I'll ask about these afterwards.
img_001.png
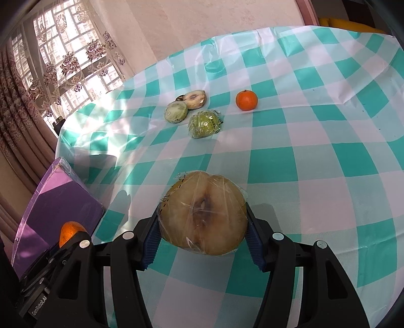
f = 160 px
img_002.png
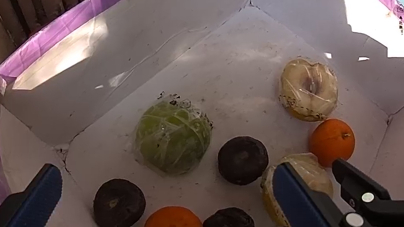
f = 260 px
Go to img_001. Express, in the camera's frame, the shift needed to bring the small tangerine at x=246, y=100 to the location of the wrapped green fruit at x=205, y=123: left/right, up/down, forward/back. 7.8 cm to the left; 5.3 cm down; 1.1 cm back
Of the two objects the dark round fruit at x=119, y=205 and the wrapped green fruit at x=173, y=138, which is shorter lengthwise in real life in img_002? the dark round fruit
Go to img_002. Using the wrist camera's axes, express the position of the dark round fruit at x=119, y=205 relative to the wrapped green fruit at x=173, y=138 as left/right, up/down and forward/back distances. 4.0 cm to the left; 4.8 cm down; 1.7 cm back
